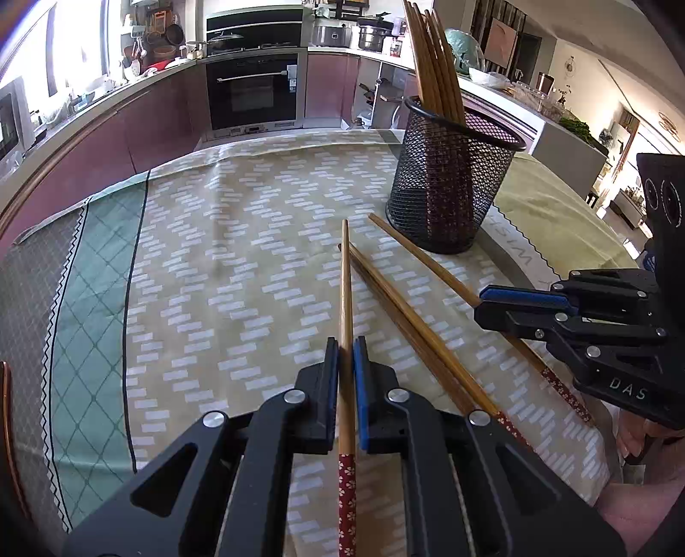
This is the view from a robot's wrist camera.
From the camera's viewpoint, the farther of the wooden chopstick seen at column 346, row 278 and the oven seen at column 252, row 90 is the oven.
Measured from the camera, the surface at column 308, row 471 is 0.3 feet away.
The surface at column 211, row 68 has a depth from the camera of 4.5 feet.
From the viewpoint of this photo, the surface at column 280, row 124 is 6.6 feet away.
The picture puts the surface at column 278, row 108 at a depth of 6.2 feet.
